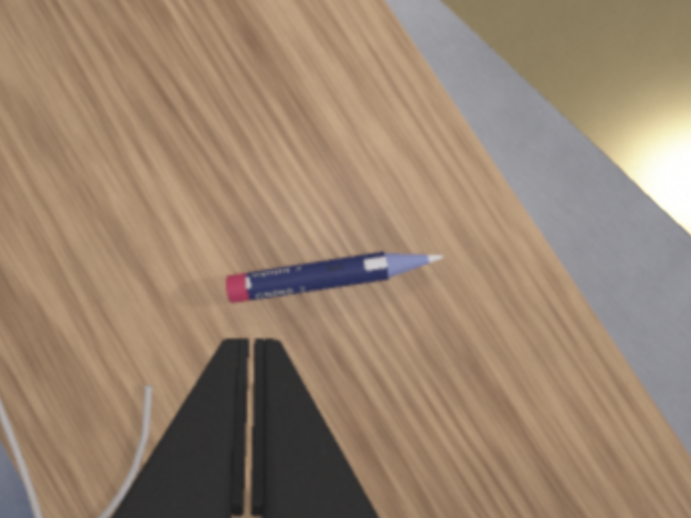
i need the depth for the marker at pixel (321,275)
In centimetres, please. Answer in a sentence. The distance between the lens and the marker at pixel (321,275) is 33.9 cm.
How far apart are the surface at (632,101) and the marker at pixel (321,275) in real space, point to point? In centimetres, please. Answer in a sentence. The segment joining the surface at (632,101) and the marker at pixel (321,275) has a length of 119.7 cm.
Measured from the camera, is the surface at (385,178) farther than the surface at (632,101)? no
Please tell me the depth of the surface at (28,386) as seen from the camera. In centimetres, please. Answer in a sentence. The surface at (28,386) sits 35.6 cm from the camera.
At what distance from the camera does the surface at (103,433) appear? In centimetres, please. Answer in a sentence. The surface at (103,433) sits 35.9 cm from the camera.
What's the range from the camera to the surface at (359,151)? In centimetres, please. Answer in a sentence. The camera is separated from the surface at (359,151) by 35.4 cm.
What is the distance between the camera and the surface at (224,259)? In centimetres, please. Answer in a sentence. Relative to the camera, the surface at (224,259) sits at a depth of 35.5 cm.
i need the depth for the surface at (252,20)
In centimetres, please. Answer in a sentence. In this image, the depth of the surface at (252,20) is roughly 34.8 cm.
